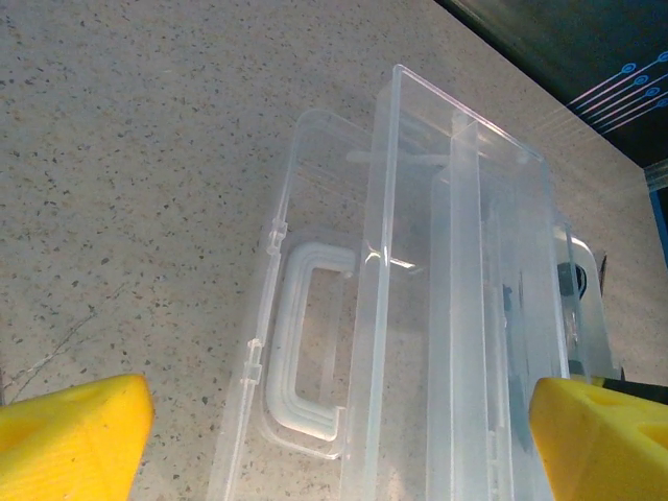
In the wrist image, what vertical offset does the moulded carrying handle have from the end effector's pointing axis? Roughly is fine. Don't use digits. -> Fourteen centimetres down
what's the forward distance to the moulded carrying handle from the fingertips along the gripper's pointing direction
Roughly is fine. Don't use digits. -> Twelve centimetres
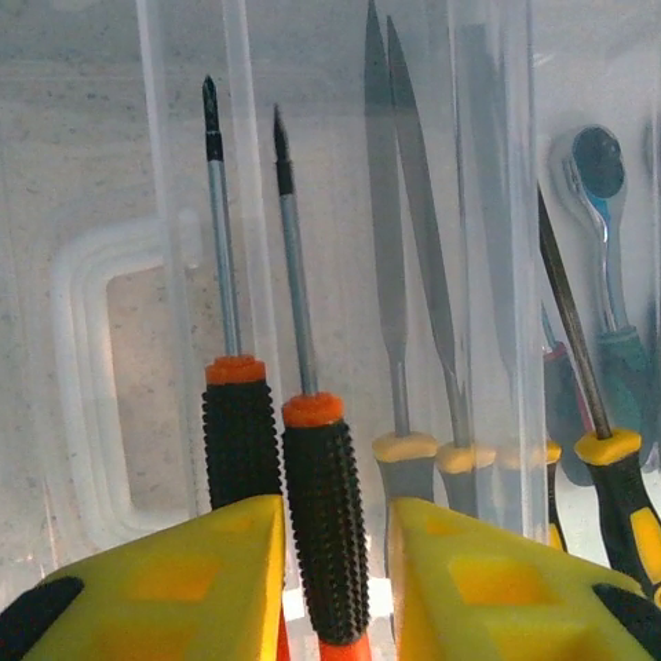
In the wrist image, what vertical offset does the screwdriver located at x=632, y=529 have from the end effector's pointing axis? Roughly is fine. Don't use digits. -> Five centimetres down
what's the forward distance to the screwdriver located at x=632, y=529 from the fingertips along the gripper's pointing direction
Roughly is fine. Don't use digits. -> Four centimetres
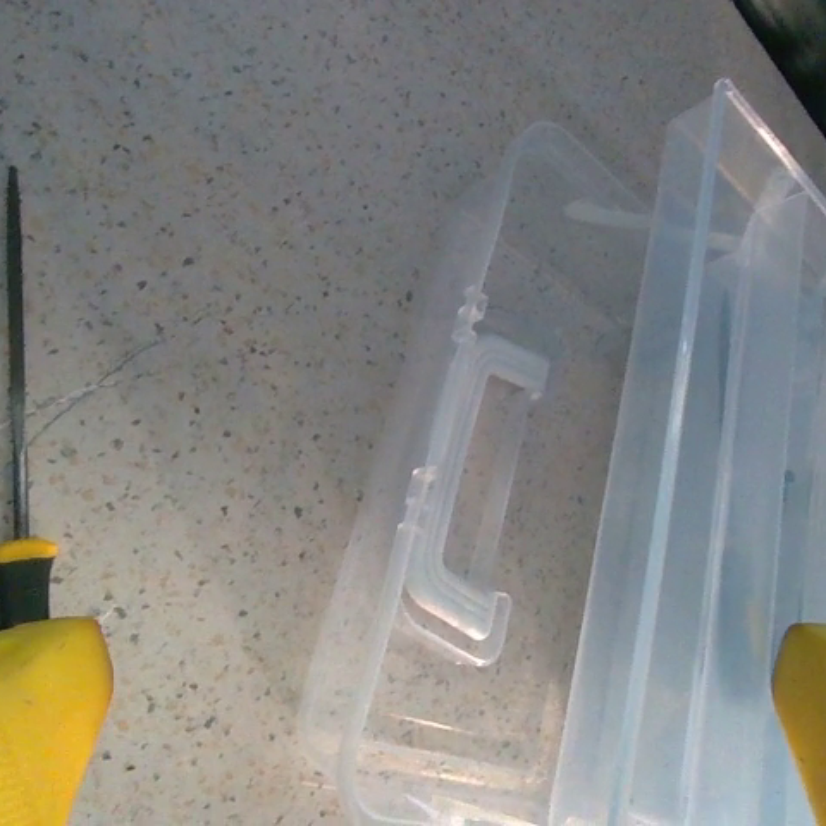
what's the forward distance to the screwdriver located at x=19, y=560 from the fingertips along the gripper's pointing direction
Roughly is fine. Don't use digits. -> Seven centimetres
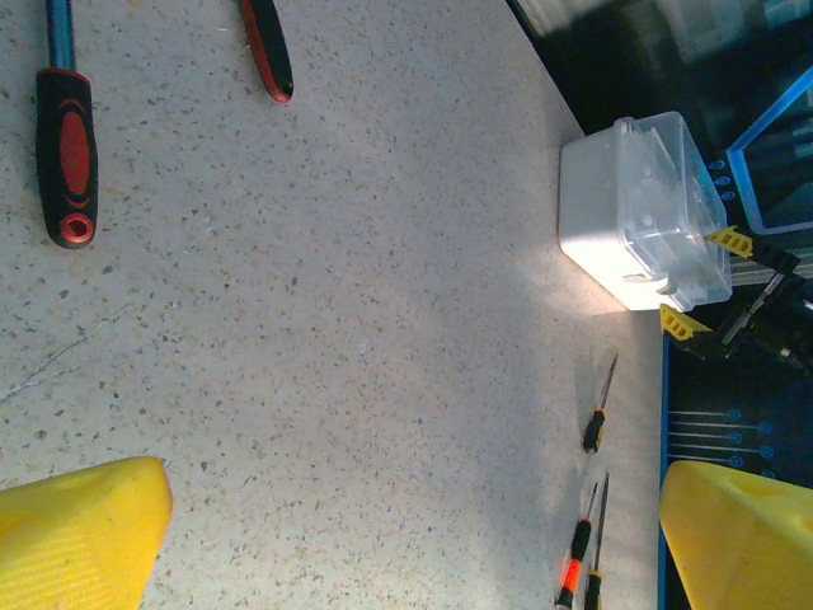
what's the forward distance to the red-and-black handle located at x=66, y=142 from the fingertips along the gripper's pointing direction
Roughly is fine. Don't use digits. -> Twelve centimetres
